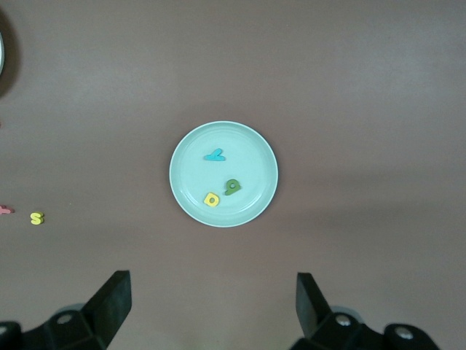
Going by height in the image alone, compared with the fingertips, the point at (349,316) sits lower.
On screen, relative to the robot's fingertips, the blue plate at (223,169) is higher.
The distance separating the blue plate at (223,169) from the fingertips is 37.7 cm.
